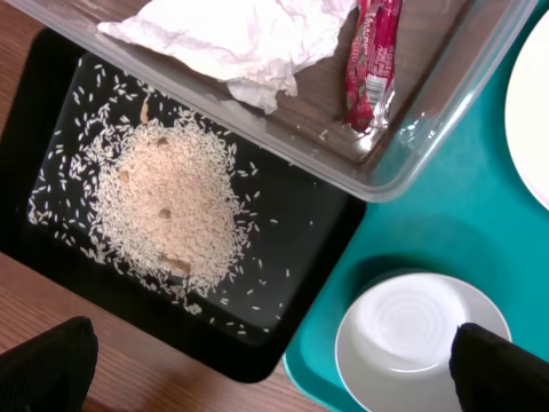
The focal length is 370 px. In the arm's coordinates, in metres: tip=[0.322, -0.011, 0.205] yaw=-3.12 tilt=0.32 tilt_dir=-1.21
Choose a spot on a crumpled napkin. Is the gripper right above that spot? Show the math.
Crumpled napkin: at (240, 33)
Going straight down, the gripper lands at: (306, 205)
Gap right in the image ≈ -0.043 m
Gap up in the image ≈ 0.120 m
Image right, in the arm's axes = (cos(yaw), sin(yaw)) = (cos(-3.12), sin(-3.12)) = (-1.000, -0.022)
Image up, in the arm's axes = (-sin(yaw), cos(yaw)) = (0.022, -1.000)
Move = gap right * image right + gap up * image up = -0.043 * (-1.000, -0.022) + 0.120 * (0.022, -1.000) = (0.046, -0.119) m
Target = tip + move = (0.322, -0.011) + (0.046, -0.119) = (0.368, -0.130) m
Distance to move = sqrt(0.046^2 + (-0.119)^2) = 0.128 m
Lined up (within 0.02 m)? 0.128 >= 0.02, so no
